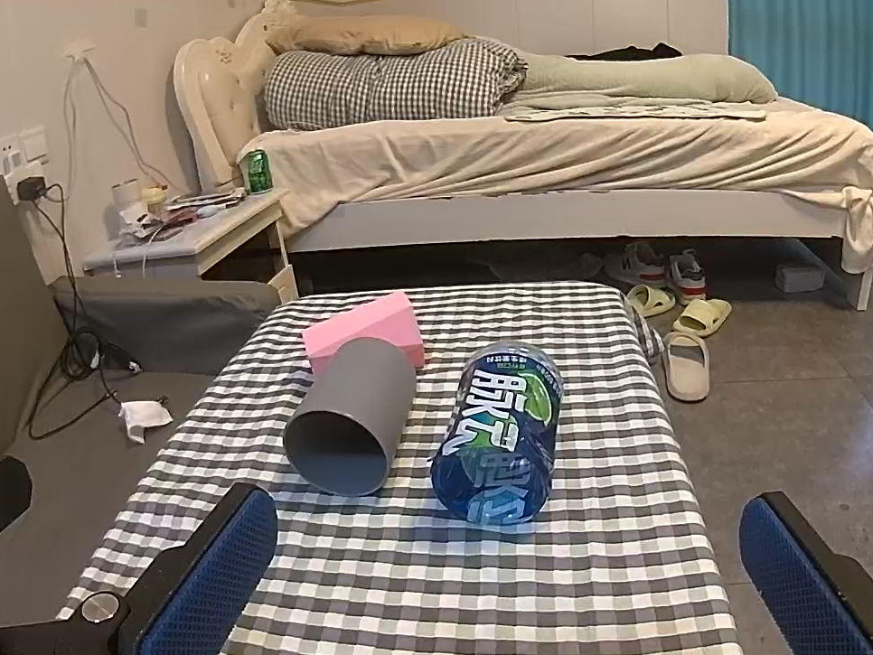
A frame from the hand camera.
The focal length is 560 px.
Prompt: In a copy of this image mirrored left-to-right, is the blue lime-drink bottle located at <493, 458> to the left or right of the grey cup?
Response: left

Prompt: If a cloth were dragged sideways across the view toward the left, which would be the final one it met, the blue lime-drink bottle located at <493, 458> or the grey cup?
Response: the grey cup

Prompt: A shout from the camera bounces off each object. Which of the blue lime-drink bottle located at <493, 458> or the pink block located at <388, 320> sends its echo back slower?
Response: the pink block

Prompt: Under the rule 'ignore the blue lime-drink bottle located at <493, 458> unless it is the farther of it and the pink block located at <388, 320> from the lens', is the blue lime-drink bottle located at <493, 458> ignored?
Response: yes

